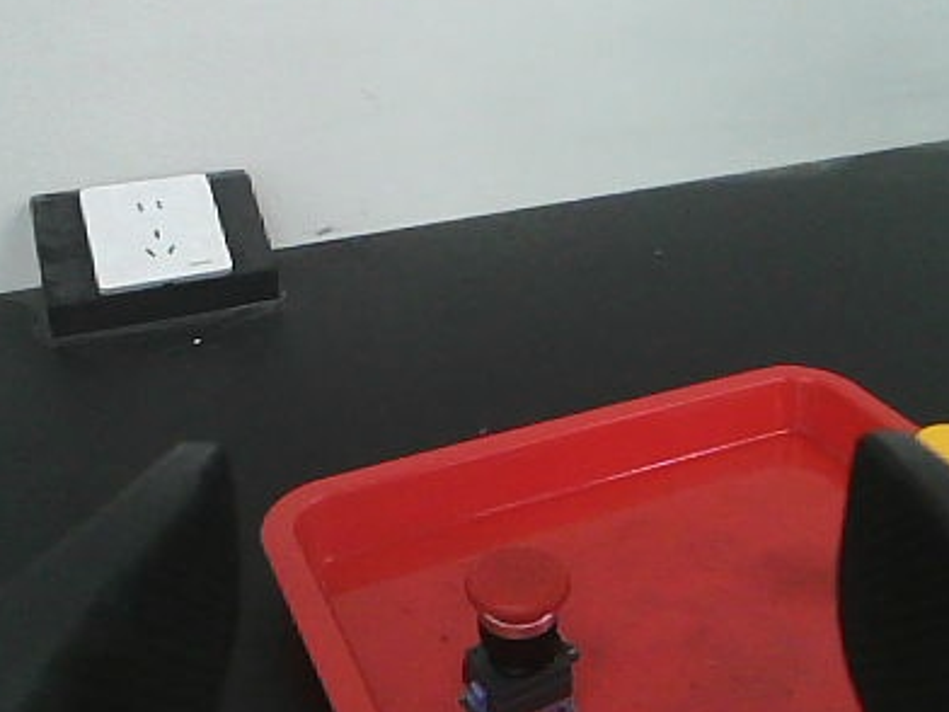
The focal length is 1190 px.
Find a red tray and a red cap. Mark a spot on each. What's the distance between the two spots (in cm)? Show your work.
Red tray: pixel (688, 502), depth ≈ 61.2 cm
Red cap: pixel (516, 584), depth ≈ 43.4 cm
Offset in the image plane ≈ 8.4 cm
Depth offset = 61.2 − 43.4 = 17.8 cm
Total distance = √(offset in the image plane² + depth offset²) = √(8.4² + 17.8²) = 19.7 cm
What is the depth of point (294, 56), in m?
0.875
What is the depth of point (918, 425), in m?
0.689
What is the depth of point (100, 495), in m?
0.619
